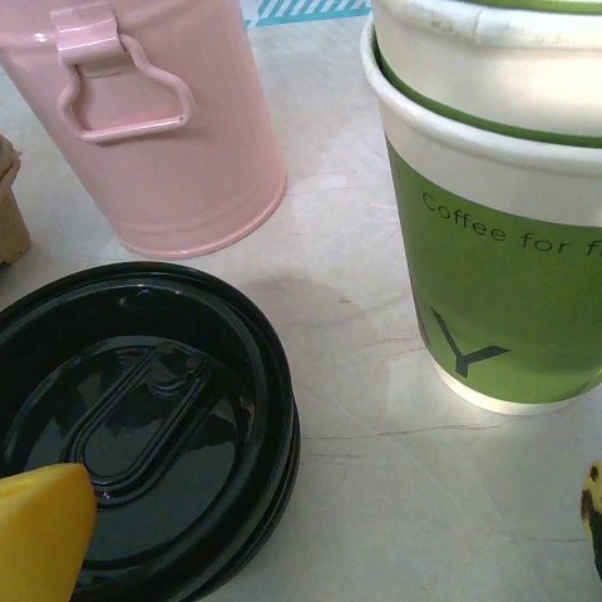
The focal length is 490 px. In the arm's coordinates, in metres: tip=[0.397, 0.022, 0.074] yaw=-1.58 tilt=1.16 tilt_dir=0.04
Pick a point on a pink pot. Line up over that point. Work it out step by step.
Pink pot: pixel (148, 113)
Spot straight below the gripper: (362, 563)
Offset right in the image ≈ -0.062 m
Offset up in the image ≈ 0.125 m
Image right, in the arm's axes = (cos(yaw), sin(yaw)) = (cos(-1.58), sin(-1.58)) = (-0.009, -1.000)
Image up, in the arm's axes = (-sin(yaw), cos(yaw)) = (1.000, -0.009)
Move = offset right × image right + offset up × image up = -0.062 × (-0.009, -1.000) + 0.125 × (1.000, -0.009) = (0.126, 0.061) m
New position = tip + move = (0.397, 0.022) + (0.126, 0.061) = (0.523, 0.083) m
Length of the move = √(0.126² + 0.061²) = 0.140 m
Already lined up (within 0.02 m)? 0.140 ≥ 0.02, so no
